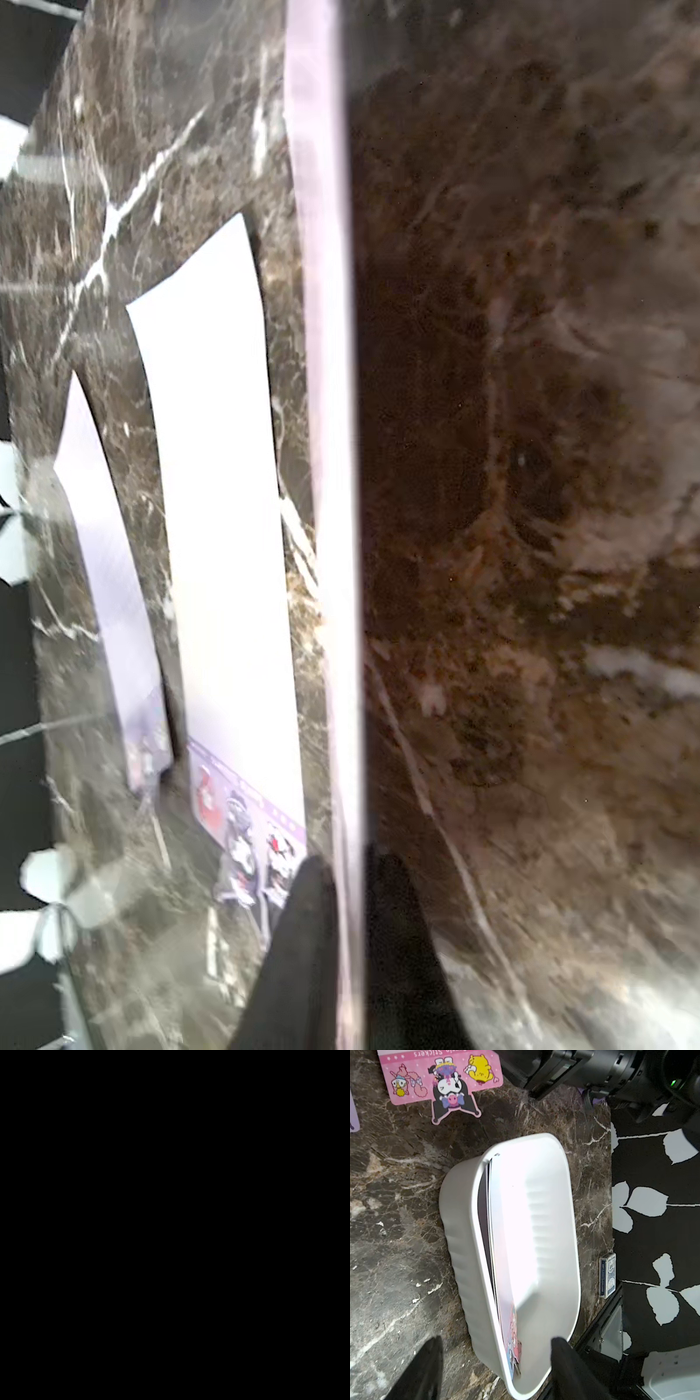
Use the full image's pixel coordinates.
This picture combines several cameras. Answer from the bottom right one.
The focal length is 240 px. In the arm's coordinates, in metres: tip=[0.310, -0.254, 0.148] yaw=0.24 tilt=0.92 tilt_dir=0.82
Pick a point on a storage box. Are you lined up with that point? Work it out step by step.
Storage box: at (463, 1243)
Going straight down, the gripper lands at: (366, 1282)
Gap right in the image ≈ 0.062 m
Gap up in the image ≈ 0.027 m
Image right, in the arm's axes = (cos(yaw), sin(yaw)) = (cos(0.24), sin(0.24)) = (0.971, 0.238)
Image up, in the arm's axes = (-sin(yaw), cos(yaw)) = (-0.238, 0.971)
Move = gap right * image right + gap up * image up = 0.062 * (0.971, 0.238) + 0.027 * (-0.238, 0.971) = (0.054, 0.041) m
Goal = tip + move = (0.310, -0.254) + (0.054, 0.041) = (0.364, -0.213) m
Distance to move = sqrt(0.054^2 + 0.041^2) = 0.068 m
Lined up (within 0.02 m)? 0.068 >= 0.02, so no
